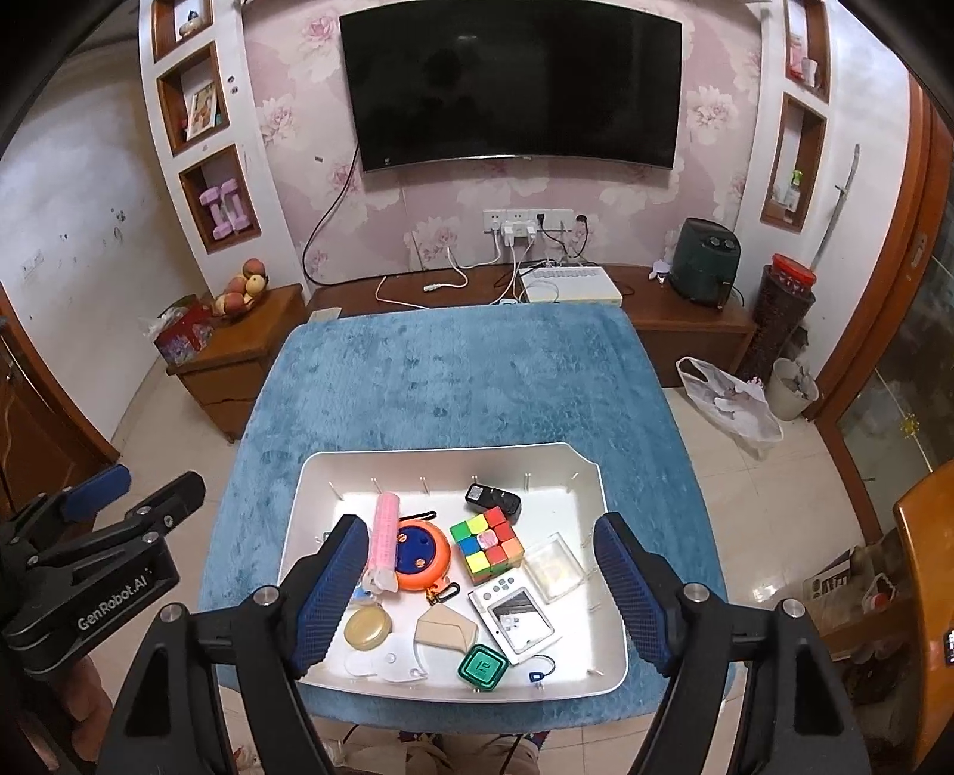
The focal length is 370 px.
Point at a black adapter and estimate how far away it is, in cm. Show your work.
Location: (492, 498)
Opposite edges: (467, 491), (520, 512)
Size in pixels = sqrt((520 - 467)^2 + (512 - 491)^2) = 57 px
Actual size: about 6.2 cm
Depth = focal length * actual size / size in pixels = 370 * 6.2 / 57 = 40.2 cm
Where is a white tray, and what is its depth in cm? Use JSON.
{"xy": [588, 477], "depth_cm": 37.1}
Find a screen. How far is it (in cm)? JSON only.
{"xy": [516, 617], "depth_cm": 31.5}
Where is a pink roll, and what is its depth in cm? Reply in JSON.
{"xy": [385, 540], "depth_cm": 33.7}
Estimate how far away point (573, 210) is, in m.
1.166
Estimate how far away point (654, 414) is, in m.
0.484
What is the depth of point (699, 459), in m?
1.182
